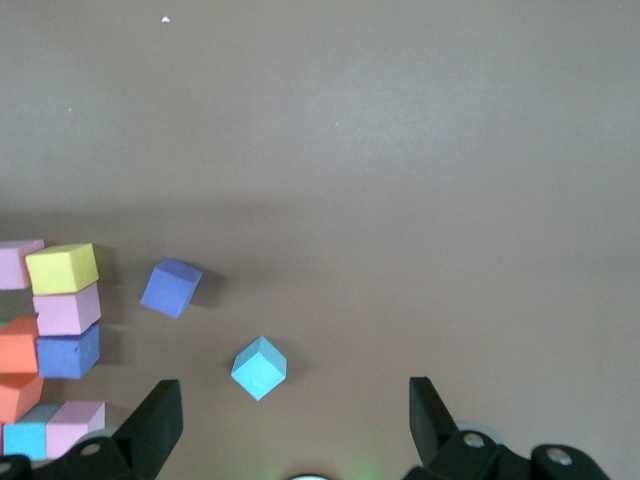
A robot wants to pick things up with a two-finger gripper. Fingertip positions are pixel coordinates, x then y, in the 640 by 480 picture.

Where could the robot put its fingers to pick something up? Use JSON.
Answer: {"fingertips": [[148, 275], [198, 297]]}

